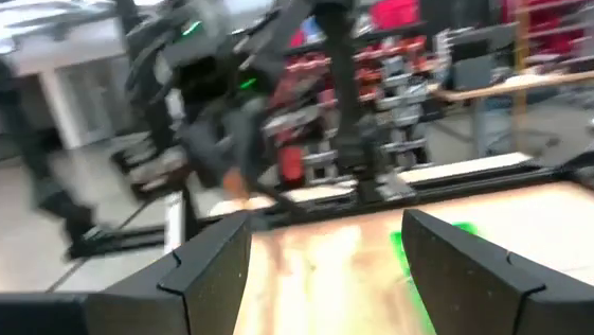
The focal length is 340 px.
> Which one is farther, camera-wise: the surface at (287,181) or the surface at (85,125)?
That's the surface at (85,125).
> Let me check the distance from the surface at (42,11) to the surface at (85,125).
The distance is about 1.54 m.
> So how much further back is the surface at (413,82) than the surface at (400,297), then?
Looks like 1.85 m.
> depth from camera for the surface at (42,11)
Close to 4.34 m.
> Say the depth of the surface at (78,24).
Roughly 4.47 m from the viewpoint.
> Depth to the surface at (79,77), please.
I'd estimate 4.65 m.
> If you stretched a string from the surface at (400,297) straight to the surface at (78,24), how long would it be?
Straight line: 5.46 m.
